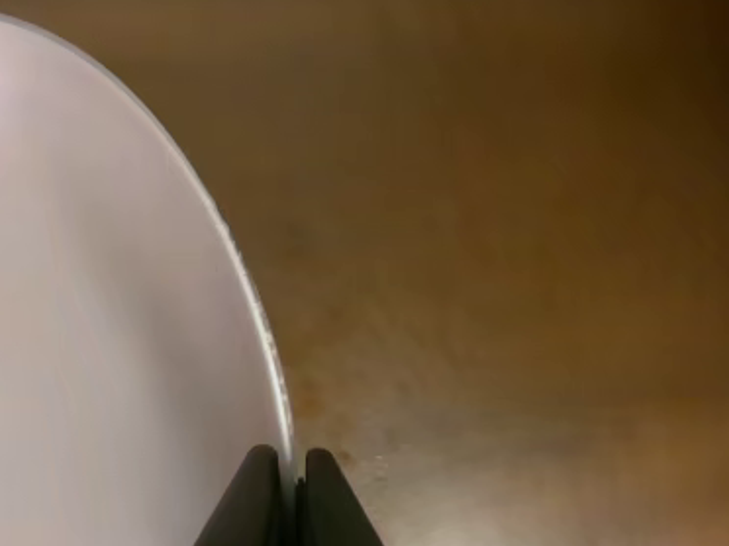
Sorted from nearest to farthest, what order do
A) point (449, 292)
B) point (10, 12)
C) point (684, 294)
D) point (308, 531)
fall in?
1. point (308, 531)
2. point (10, 12)
3. point (449, 292)
4. point (684, 294)

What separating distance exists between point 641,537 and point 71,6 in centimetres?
45.6

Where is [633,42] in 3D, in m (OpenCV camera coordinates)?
(0.203, -0.176, 0.501)

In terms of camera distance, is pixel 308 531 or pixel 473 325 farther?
pixel 473 325

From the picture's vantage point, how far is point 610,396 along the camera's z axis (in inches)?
16.67

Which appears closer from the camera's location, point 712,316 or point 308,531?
point 308,531

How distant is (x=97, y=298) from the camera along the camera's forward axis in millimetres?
118

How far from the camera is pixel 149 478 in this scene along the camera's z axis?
114 mm

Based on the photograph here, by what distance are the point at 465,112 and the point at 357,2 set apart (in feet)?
0.33

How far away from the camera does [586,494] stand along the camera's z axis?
402 millimetres

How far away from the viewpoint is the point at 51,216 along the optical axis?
0.12 metres

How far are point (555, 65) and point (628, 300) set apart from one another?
17.1cm

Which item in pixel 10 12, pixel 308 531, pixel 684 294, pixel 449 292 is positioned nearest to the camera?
pixel 308 531

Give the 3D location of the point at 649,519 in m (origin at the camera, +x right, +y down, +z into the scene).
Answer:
(0.172, 0.151, 0.417)

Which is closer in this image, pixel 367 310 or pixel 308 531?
pixel 308 531

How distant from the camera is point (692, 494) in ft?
1.43

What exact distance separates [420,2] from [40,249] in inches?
14.48

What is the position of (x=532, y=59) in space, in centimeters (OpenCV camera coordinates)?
(11.6, -15.0, 45.5)

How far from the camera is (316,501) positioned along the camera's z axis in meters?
0.07

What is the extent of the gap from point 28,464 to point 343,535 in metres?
0.08

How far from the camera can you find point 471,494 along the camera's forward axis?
0.37 metres

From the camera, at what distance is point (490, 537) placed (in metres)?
0.37

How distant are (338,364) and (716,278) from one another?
298 mm
